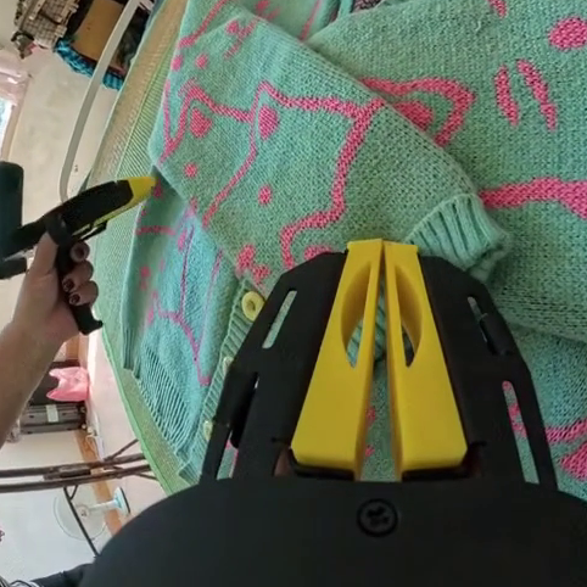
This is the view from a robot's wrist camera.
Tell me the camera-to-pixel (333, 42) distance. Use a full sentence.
Measured from the camera, pixel (333, 42) is 0.184 meters away.

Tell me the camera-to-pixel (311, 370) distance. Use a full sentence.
Measured from the camera, pixel (311, 370) is 0.078 meters away.

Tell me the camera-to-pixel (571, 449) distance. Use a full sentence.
Measured from the camera, pixel (571, 449) is 0.111 meters away.

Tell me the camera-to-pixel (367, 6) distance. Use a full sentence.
Measured from the camera, pixel (367, 6) is 0.180 meters away.

